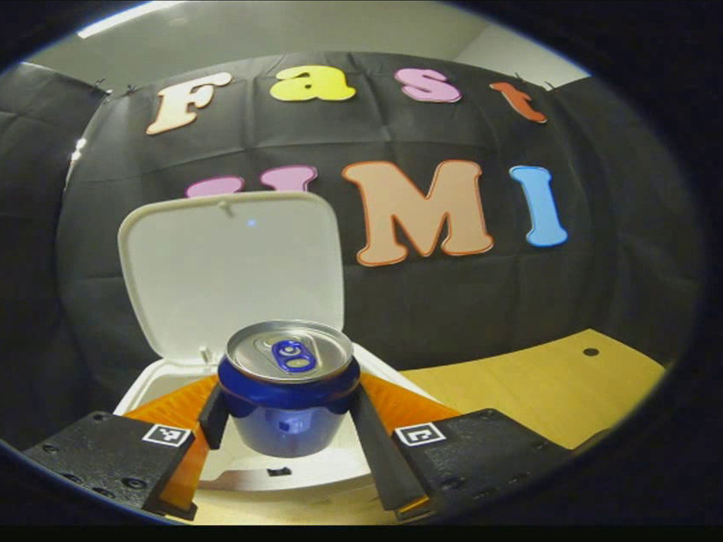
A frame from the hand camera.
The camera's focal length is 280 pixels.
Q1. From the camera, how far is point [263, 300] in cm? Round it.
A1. 23

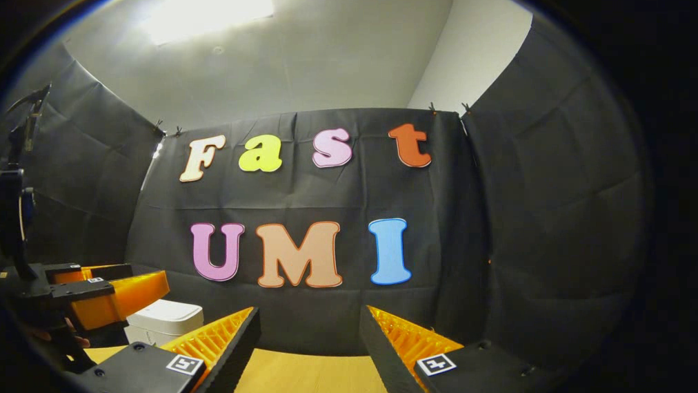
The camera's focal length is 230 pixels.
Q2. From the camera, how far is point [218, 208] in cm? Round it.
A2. 94

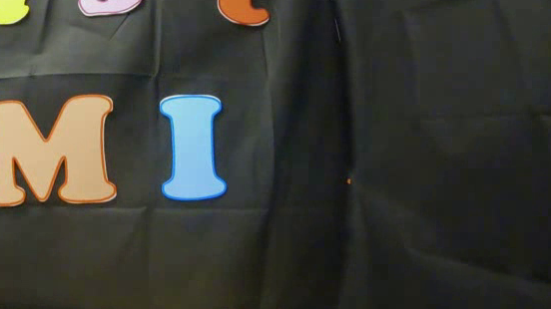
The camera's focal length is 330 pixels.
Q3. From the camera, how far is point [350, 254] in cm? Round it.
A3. 90

